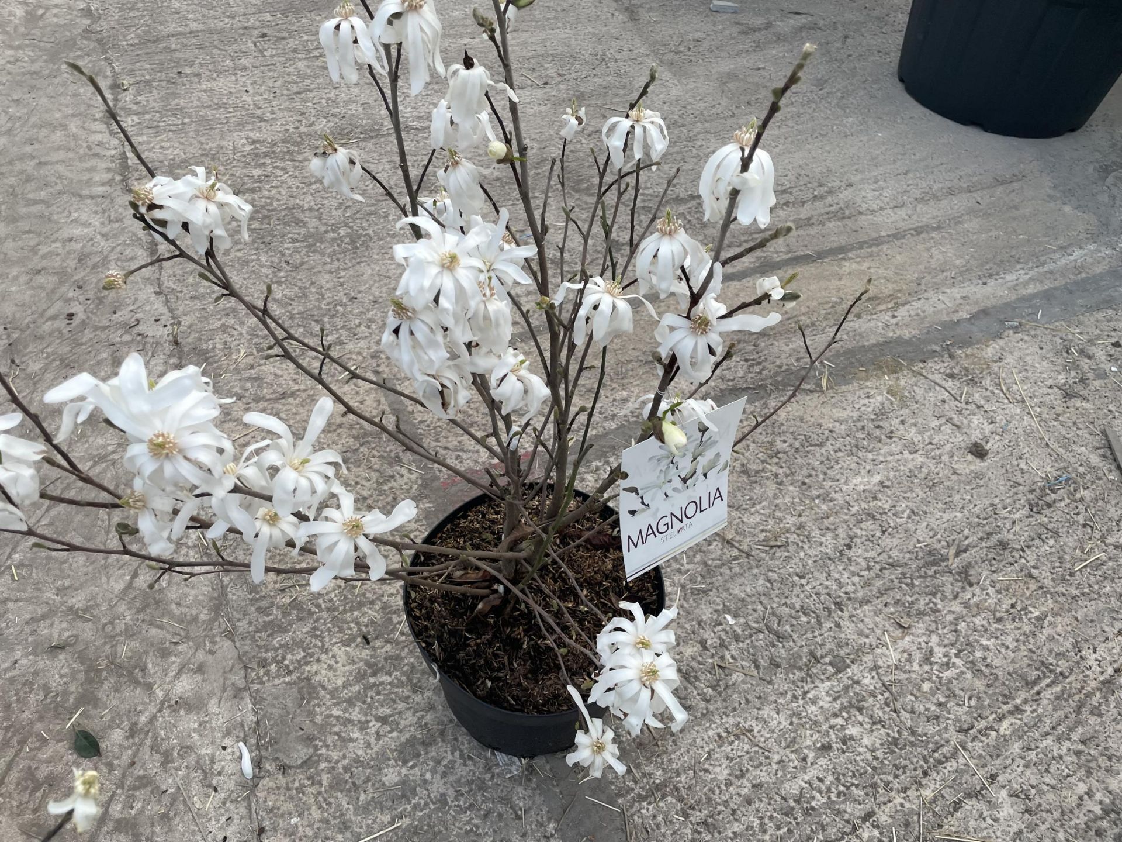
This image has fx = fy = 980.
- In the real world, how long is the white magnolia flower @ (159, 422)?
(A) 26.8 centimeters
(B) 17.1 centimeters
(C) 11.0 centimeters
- (C)
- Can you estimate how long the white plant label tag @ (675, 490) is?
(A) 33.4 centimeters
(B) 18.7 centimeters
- (B)
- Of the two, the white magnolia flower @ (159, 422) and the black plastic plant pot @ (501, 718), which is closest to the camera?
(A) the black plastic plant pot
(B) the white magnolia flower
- (B)
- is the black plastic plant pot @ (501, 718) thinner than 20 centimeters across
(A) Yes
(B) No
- (B)
